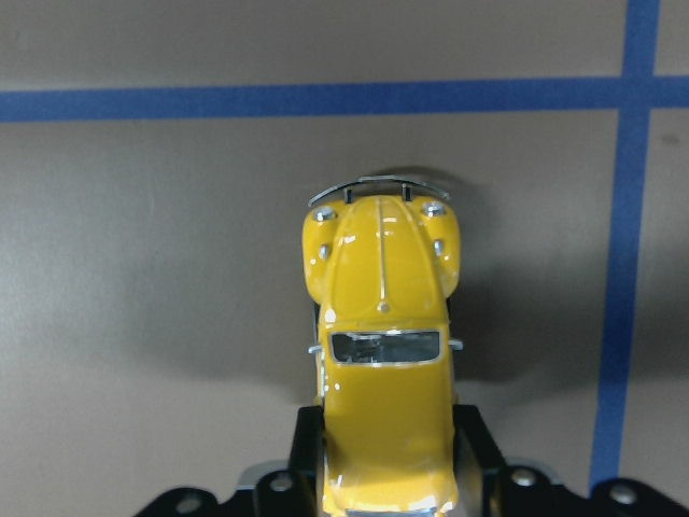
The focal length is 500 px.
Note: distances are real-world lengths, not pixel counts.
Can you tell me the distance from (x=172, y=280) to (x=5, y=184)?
0.07 meters

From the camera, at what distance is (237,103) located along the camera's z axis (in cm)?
16.3

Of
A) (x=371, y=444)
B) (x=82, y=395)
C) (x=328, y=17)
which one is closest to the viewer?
(x=371, y=444)

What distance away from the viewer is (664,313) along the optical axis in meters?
0.17

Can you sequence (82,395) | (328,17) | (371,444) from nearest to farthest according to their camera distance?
(371,444)
(328,17)
(82,395)

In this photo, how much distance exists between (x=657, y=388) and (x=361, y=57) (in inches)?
6.00

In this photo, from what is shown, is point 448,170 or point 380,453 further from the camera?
point 448,170

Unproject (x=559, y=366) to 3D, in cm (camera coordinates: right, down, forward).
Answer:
(7.4, 3.7, 17.5)

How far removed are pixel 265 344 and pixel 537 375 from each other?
0.318 feet

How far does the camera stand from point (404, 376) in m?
0.14

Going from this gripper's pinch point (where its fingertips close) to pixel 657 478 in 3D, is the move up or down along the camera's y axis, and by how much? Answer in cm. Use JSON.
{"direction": "down", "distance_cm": 2.2}

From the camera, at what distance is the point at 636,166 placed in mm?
162

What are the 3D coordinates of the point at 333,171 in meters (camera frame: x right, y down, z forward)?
(-0.005, -0.029, 0.166)

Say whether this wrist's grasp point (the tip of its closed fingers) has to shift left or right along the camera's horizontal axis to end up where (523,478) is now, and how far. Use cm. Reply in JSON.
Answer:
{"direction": "right", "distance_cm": 2.7}

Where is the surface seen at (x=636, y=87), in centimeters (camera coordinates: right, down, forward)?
(9.2, -5.5, 15.8)

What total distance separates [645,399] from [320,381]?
0.12 metres

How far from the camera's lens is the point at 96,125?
0.544 feet

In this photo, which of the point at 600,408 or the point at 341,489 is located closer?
the point at 341,489

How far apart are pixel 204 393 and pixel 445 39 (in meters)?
0.15

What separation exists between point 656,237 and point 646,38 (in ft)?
0.21

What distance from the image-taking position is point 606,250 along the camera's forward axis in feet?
0.55

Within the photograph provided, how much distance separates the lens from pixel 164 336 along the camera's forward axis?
0.585ft

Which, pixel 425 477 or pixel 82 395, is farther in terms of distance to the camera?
pixel 82 395

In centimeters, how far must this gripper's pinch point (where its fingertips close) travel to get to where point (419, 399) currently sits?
3.3

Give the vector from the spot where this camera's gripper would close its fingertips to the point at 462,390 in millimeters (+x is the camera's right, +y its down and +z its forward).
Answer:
(29, -11, 18)

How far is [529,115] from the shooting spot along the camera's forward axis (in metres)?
0.16

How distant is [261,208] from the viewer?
0.554 ft
